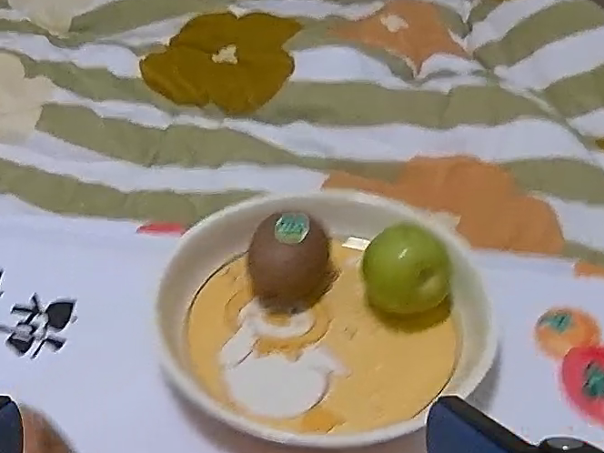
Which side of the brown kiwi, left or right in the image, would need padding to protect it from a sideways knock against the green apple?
right
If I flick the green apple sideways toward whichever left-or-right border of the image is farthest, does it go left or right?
left
